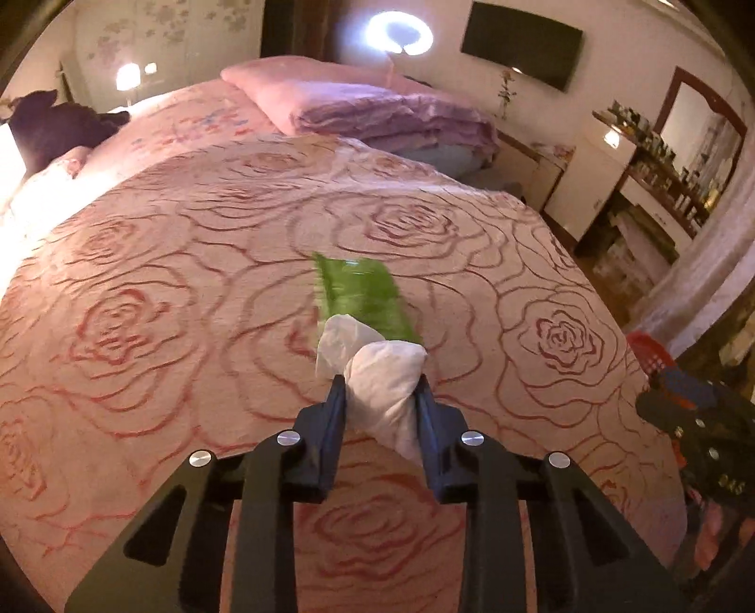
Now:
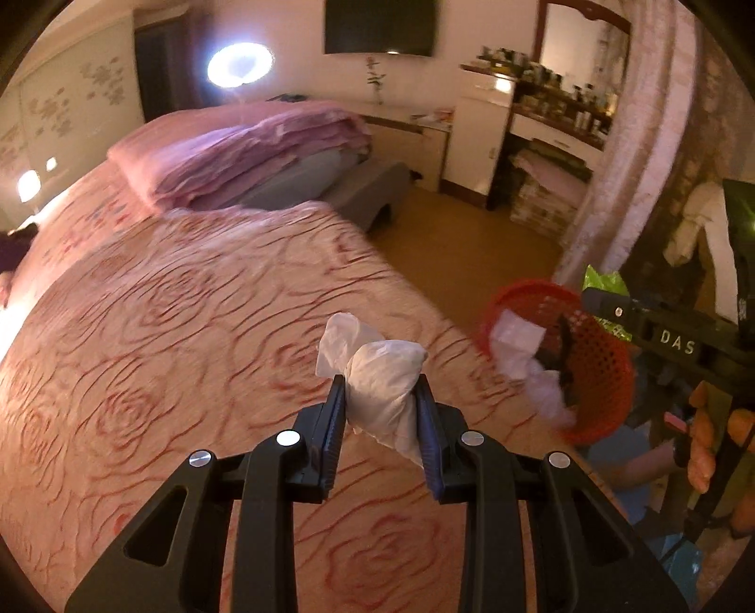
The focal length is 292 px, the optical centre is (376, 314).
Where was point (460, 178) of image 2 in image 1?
[560, 216]
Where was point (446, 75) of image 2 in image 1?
[572, 115]
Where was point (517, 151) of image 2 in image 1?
[618, 210]
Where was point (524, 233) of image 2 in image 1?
[600, 288]
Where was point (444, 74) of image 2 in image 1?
[570, 113]
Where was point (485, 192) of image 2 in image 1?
[577, 237]
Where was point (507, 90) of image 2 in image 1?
[628, 151]
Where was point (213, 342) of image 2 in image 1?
[475, 289]
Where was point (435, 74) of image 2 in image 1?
[562, 109]
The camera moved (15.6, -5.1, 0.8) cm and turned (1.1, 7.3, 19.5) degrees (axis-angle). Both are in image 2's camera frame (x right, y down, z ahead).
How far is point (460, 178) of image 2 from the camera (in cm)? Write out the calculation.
In image 1: (560, 216)
Lens distortion: too large to triangulate
Estimated depth: about 147.8 cm
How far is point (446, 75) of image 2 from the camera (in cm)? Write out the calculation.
In image 1: (572, 115)
Lens distortion: too large to triangulate
Estimated depth: about 137.1 cm
